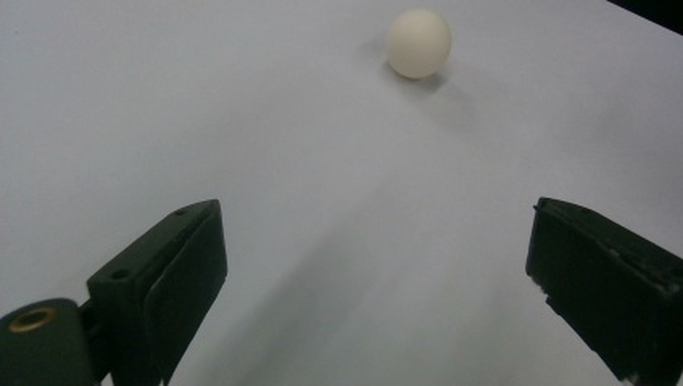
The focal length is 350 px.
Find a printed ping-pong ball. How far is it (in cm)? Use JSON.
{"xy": [418, 37], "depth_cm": 19.6}
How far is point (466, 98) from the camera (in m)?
0.223
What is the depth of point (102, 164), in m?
0.160
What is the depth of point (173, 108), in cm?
18.4
